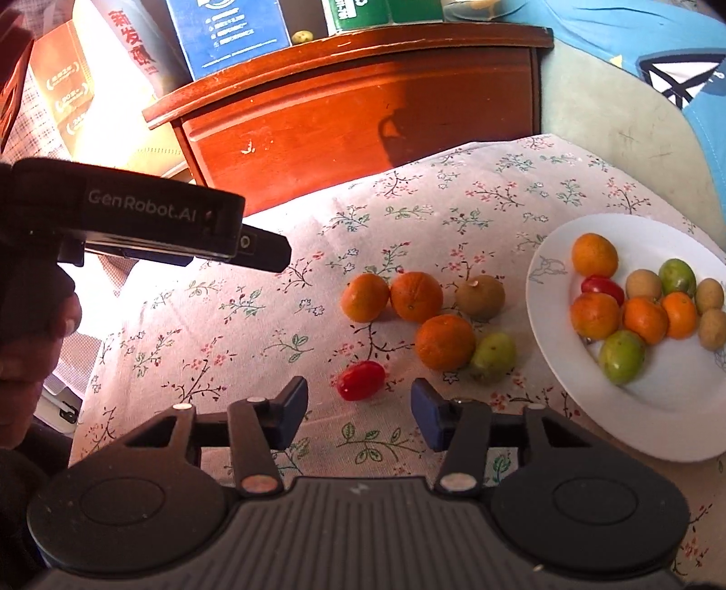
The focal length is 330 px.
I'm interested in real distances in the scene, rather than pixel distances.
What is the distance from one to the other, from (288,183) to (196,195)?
0.302 m

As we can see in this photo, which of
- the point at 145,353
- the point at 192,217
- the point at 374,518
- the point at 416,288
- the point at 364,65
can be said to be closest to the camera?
the point at 374,518

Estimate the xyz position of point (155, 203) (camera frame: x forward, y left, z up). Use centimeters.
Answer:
(8.1, 5.7, 2.9)

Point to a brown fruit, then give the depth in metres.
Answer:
[479, 296], 0.191 metres

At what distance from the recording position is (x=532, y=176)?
30.3cm

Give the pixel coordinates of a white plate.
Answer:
(671, 427)

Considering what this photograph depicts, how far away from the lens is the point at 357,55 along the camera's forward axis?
27.1cm

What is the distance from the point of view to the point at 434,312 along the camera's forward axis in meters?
0.200

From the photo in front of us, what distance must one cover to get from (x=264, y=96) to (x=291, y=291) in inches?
8.43

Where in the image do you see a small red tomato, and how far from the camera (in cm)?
(361,381), 17.5 cm

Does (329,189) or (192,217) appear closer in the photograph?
(192,217)

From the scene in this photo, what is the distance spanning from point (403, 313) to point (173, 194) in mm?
149

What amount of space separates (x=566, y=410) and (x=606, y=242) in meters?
0.113

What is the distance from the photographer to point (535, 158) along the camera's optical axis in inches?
12.89

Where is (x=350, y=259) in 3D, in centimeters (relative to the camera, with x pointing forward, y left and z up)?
(27.2, 0.5, 3.7)

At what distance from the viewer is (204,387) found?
207mm

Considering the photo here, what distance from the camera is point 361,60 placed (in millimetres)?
286

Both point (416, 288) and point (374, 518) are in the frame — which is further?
point (416, 288)

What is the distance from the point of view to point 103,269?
1.347 feet

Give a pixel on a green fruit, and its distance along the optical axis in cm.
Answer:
[493,356], 16.0 cm

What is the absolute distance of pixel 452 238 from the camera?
0.869 ft
